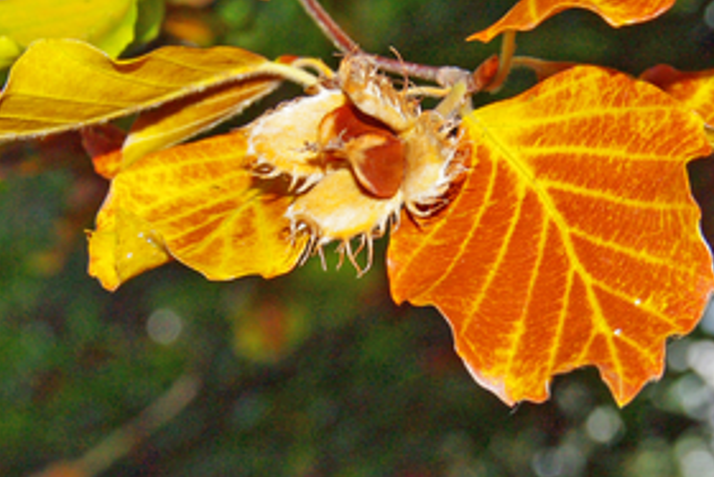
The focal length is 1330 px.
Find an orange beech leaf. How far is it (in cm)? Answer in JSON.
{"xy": [47, 105], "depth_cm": 18.5}
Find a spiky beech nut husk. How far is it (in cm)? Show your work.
Position in the image: (355, 156)
Edge pixels: (251, 156), (455, 156)
Apparent span = 455 - 251 = 204 px
Real span: about 2.9 cm
Distance from the camera = focal length * real span / apparent span = 1330 * 2.9 / 204 = 18.9 cm
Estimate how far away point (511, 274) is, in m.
0.191
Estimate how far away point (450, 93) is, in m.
0.191
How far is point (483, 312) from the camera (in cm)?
19.2
